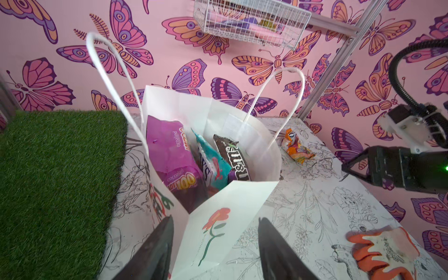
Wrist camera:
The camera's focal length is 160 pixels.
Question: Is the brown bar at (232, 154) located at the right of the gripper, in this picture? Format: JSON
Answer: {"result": true}

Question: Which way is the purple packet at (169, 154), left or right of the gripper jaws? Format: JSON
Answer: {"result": "left"}

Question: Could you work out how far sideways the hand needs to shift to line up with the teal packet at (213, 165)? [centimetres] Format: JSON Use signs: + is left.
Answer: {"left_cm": 0.4}

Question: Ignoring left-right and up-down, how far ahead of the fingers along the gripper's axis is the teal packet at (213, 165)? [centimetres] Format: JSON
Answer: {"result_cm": 13.6}

